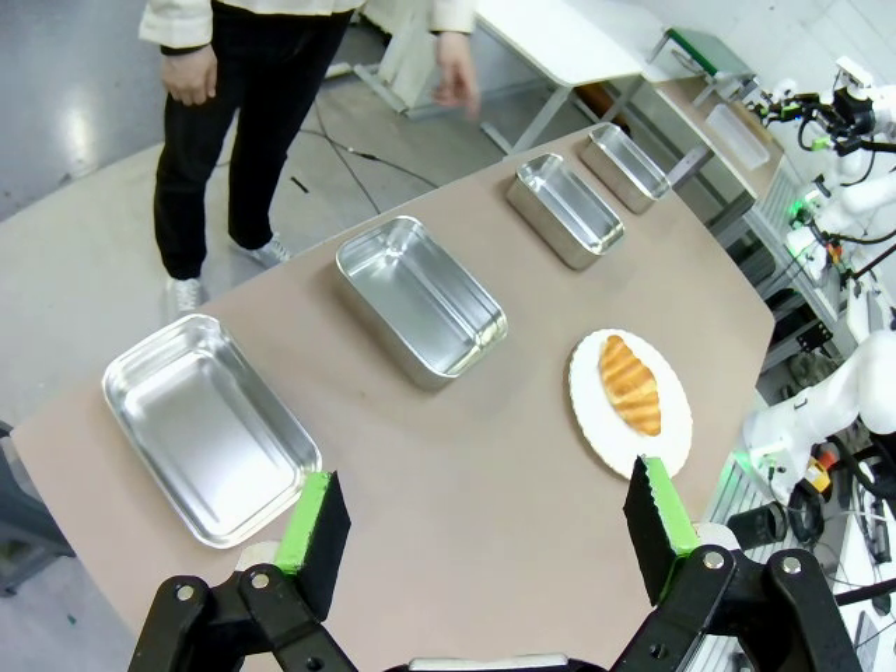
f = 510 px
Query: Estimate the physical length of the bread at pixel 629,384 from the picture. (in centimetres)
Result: 14.8
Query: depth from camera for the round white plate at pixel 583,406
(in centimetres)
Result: 62.7
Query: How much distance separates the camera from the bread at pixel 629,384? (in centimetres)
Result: 64.4
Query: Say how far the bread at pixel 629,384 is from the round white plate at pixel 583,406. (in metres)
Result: 0.076
